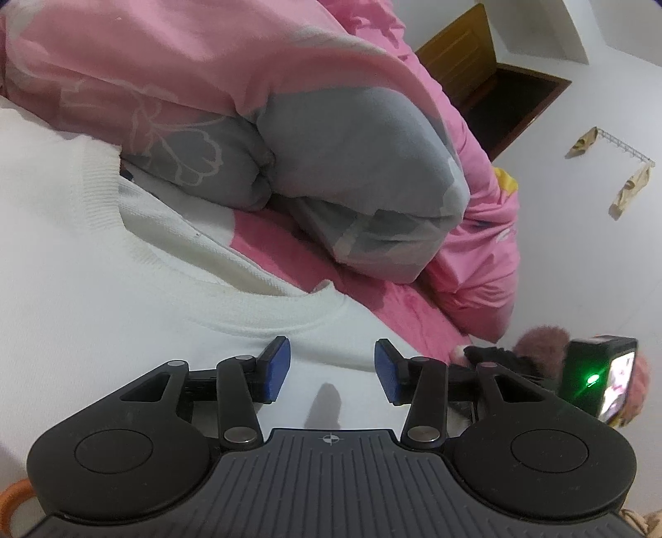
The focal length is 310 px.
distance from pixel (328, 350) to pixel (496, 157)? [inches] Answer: 76.0 in
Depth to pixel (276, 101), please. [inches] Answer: 6.7 in
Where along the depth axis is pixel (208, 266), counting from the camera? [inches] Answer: 6.2 in
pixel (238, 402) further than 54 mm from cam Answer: yes
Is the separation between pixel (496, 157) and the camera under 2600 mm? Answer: yes
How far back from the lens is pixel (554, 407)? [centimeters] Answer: 6.1 cm
